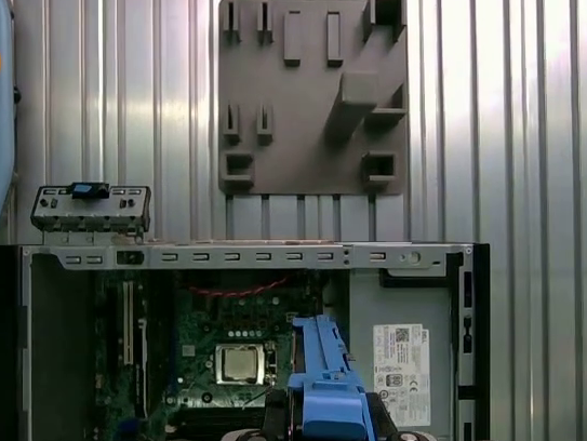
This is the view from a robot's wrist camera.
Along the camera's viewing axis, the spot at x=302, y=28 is 47 cm out.
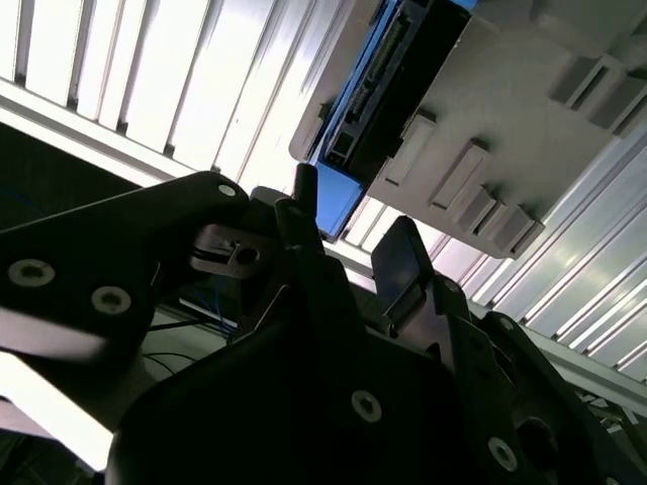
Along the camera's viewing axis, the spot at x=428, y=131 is 29 cm out.
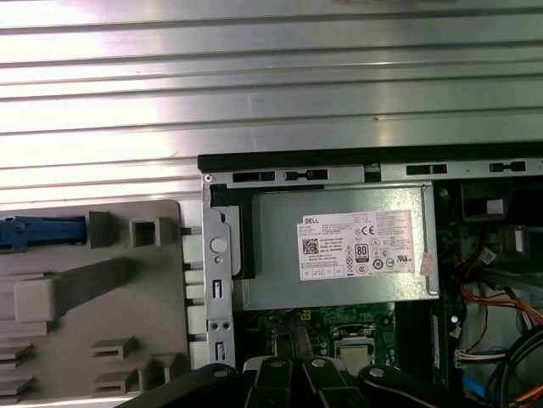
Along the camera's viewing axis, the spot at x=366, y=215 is 22 cm out.
